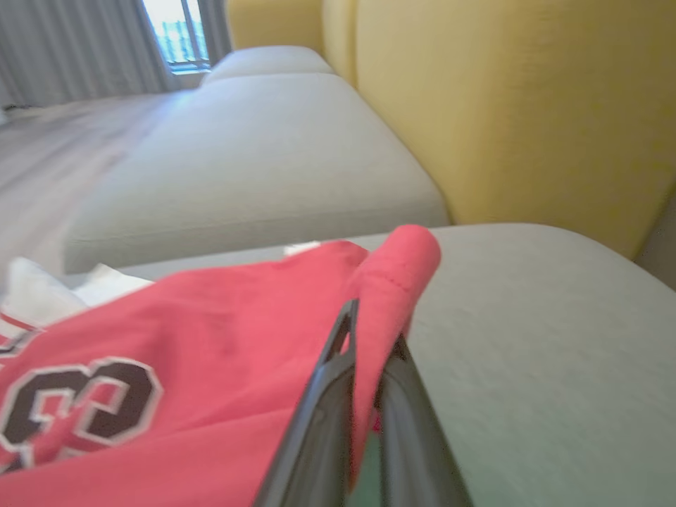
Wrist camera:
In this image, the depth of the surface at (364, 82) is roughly 120 cm.
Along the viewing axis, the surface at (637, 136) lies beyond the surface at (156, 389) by 23 cm.
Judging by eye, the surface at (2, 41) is 287 cm from the camera.
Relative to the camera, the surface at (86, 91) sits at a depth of 315 cm.
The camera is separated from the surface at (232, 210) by 48 cm.
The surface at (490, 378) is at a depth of 19 cm.
